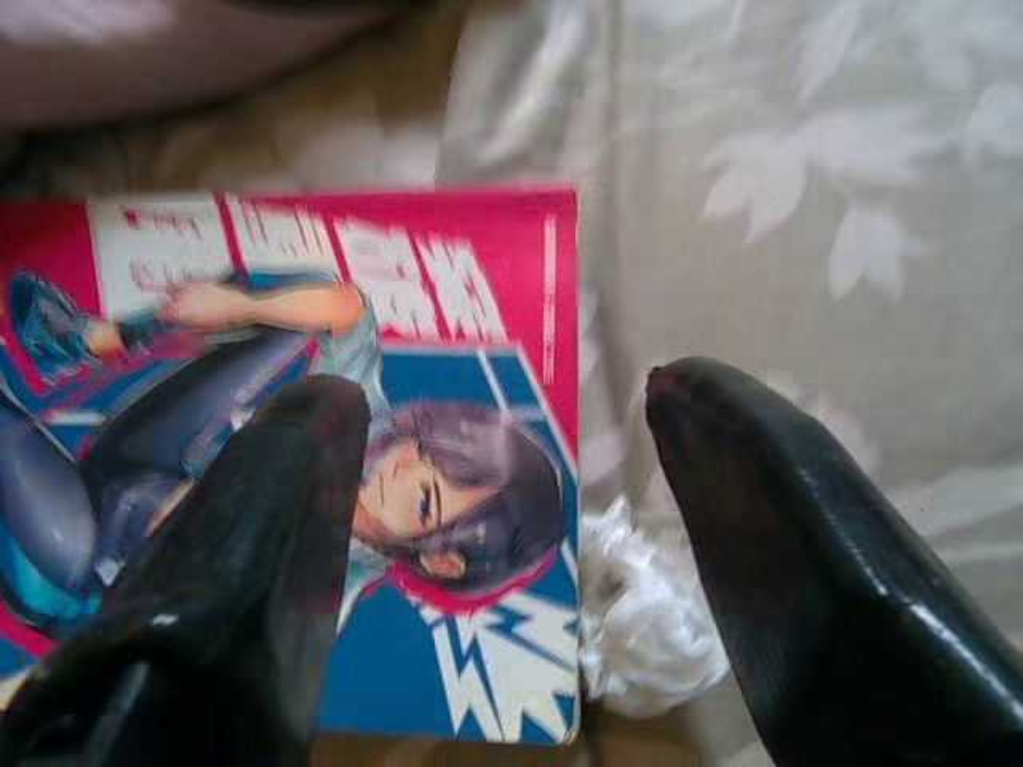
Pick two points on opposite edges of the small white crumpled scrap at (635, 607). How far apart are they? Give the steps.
Physical size ≈ 4.7 cm
Edge pixels: (603, 510), (669, 710)
Apparent size = √((669 − 603)² + (710 − 510)²) = 211 px
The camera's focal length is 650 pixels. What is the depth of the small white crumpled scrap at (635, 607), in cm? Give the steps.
Distance = focal length × physical size / apparent size = 650 × 4.7 / 211 = 14.5 cm
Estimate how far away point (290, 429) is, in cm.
7.4
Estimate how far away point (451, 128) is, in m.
0.21
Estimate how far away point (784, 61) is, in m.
0.22
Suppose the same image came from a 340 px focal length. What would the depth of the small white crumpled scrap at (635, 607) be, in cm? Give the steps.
Distance = focal length × physical size / apparent size = 340 × 4.7 / 211 = 7.6 cm
